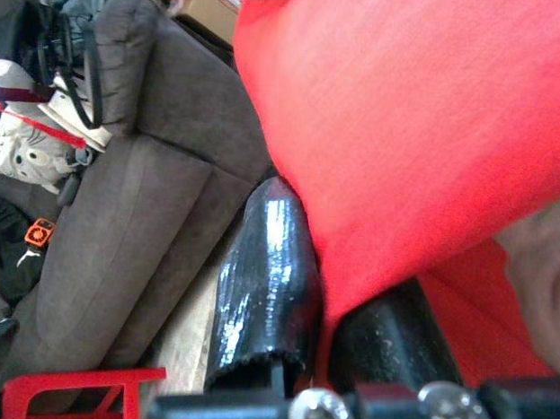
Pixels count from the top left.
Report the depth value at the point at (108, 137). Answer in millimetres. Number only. 909
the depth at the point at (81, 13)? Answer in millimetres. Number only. 927
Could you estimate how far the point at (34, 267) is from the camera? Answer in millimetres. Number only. 1214
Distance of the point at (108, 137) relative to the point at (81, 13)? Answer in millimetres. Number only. 343
